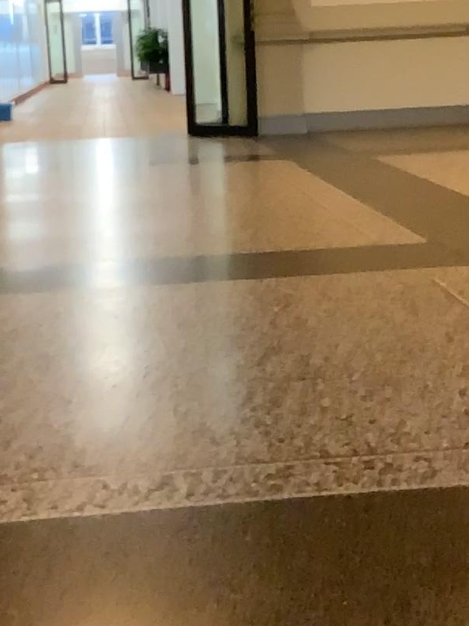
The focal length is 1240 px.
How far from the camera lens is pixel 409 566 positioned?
188cm

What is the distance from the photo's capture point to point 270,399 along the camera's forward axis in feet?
9.03

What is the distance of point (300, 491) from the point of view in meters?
2.19

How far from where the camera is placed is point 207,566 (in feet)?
6.27

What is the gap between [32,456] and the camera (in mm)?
2416

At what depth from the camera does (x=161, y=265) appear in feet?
14.0

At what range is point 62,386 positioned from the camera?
2891 millimetres

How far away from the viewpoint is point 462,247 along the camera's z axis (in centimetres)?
433

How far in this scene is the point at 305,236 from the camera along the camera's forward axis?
15.3ft
